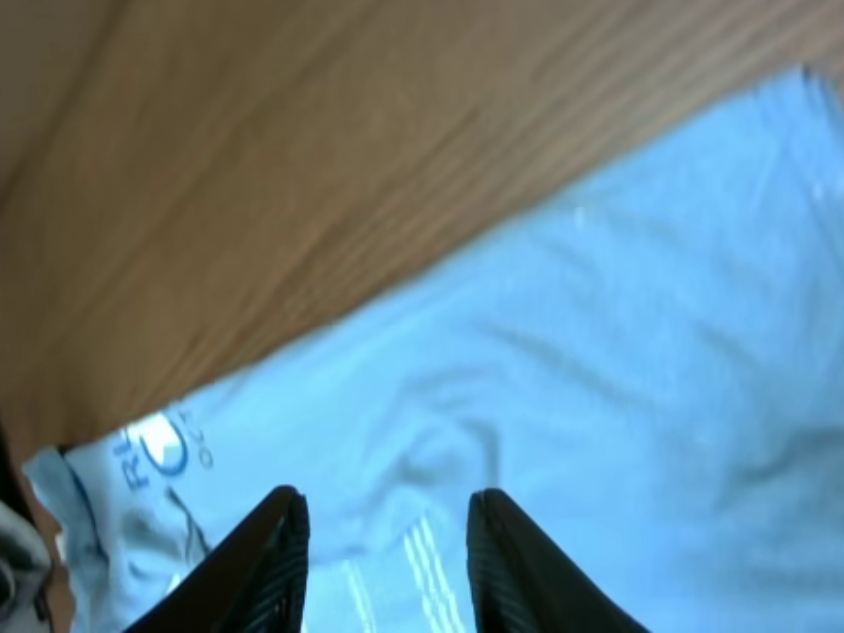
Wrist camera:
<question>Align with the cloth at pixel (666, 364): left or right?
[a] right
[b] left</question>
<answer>[a]</answer>
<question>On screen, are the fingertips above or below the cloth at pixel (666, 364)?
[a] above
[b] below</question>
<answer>[b]</answer>
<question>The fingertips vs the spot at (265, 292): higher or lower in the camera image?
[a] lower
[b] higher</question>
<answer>[a]</answer>
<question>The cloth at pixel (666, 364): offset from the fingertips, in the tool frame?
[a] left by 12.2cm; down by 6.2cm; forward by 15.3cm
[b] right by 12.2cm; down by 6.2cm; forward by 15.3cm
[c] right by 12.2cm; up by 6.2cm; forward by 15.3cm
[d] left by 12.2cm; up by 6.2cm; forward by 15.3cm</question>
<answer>[b]</answer>
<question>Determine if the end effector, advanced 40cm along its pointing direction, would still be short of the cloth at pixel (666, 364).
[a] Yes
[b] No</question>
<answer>[b]</answer>
